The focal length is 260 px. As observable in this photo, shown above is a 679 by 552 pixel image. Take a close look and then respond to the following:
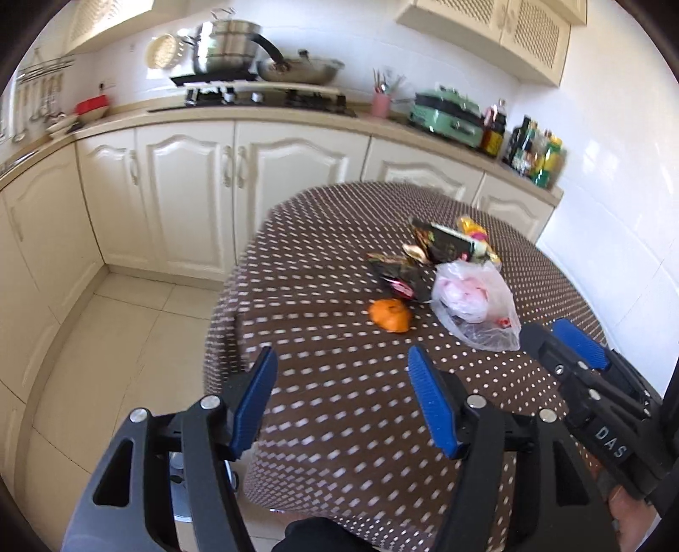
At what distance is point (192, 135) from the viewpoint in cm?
63.4

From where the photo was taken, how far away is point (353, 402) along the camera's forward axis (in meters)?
0.154

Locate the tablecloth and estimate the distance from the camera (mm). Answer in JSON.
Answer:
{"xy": [340, 382], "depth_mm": 163}

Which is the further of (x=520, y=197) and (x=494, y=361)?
(x=520, y=197)

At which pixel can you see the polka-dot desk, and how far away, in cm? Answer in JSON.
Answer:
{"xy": [340, 408], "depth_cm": 15.0}

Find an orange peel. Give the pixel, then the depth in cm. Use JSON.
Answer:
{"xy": [391, 315], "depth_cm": 20.6}

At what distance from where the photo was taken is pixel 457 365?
7.46 inches

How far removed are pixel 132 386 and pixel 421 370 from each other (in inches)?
41.26

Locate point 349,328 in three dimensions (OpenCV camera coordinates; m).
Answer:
(0.006, 0.035, 0.199)

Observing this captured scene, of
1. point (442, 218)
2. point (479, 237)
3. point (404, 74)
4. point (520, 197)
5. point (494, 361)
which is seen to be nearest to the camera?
point (494, 361)

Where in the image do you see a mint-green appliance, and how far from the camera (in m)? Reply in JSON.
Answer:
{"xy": [450, 115], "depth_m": 0.720}

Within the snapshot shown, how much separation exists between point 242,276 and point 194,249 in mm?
881

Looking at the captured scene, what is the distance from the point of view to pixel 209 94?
0.719 m

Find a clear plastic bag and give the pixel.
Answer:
[475, 304]

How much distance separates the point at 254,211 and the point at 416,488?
887mm

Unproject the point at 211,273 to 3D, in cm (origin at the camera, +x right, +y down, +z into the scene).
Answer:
(-56.0, -4.5, 102.0)

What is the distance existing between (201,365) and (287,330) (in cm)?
85.0

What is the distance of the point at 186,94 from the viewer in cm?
73.9

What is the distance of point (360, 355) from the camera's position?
18.3 cm

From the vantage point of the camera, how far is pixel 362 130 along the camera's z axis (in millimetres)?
663

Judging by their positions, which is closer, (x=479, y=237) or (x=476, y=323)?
(x=476, y=323)

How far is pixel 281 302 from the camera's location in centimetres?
20.5
